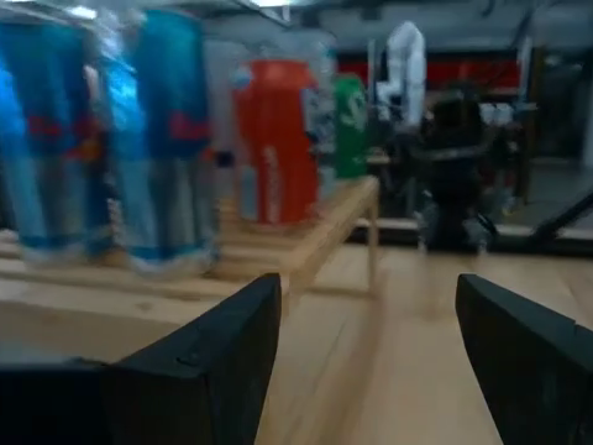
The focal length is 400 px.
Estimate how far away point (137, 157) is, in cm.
19.9
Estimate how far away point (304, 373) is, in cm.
40.2
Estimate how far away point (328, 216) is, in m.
0.337
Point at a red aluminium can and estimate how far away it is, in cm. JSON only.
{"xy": [277, 98], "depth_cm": 26.5}
